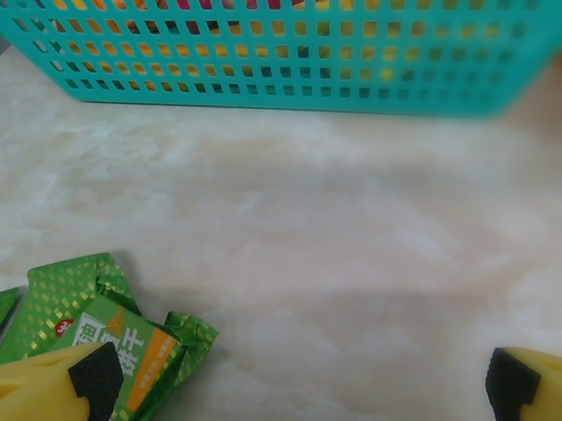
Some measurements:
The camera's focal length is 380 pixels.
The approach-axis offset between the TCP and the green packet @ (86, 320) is 0.039 meters.
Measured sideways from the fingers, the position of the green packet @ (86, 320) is 0.080 meters left.
